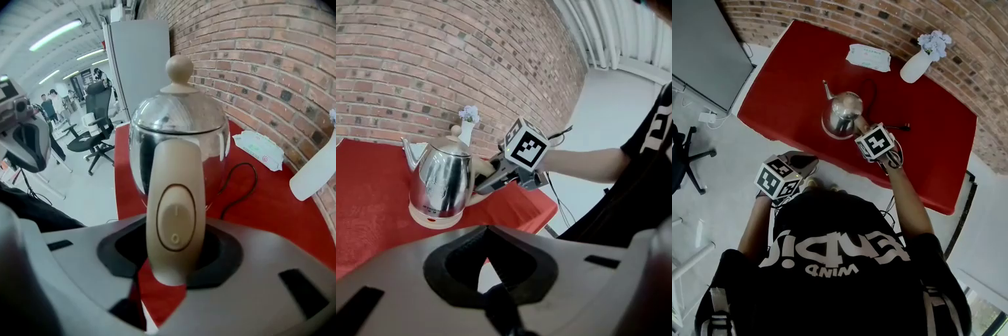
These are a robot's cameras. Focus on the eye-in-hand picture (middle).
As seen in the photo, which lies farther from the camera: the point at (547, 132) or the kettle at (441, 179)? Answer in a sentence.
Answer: Comparing how far the point at (547, 132) and the kettle at (441, 179) are from the camera, the farther is the point at (547, 132).
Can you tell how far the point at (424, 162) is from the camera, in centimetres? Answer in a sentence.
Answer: The depth of the point at (424, 162) is 18.4 centimetres.
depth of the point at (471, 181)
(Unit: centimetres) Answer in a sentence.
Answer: The point at (471, 181) lies at roughly 23.6 centimetres from the camera.
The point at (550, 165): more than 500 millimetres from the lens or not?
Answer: no
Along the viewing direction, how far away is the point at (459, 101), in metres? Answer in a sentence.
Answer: The point at (459, 101) lies at roughly 0.556 metres from the camera.
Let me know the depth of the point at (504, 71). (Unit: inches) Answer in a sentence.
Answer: Relative to the camera, the point at (504, 71) sits at a depth of 24.5 inches.
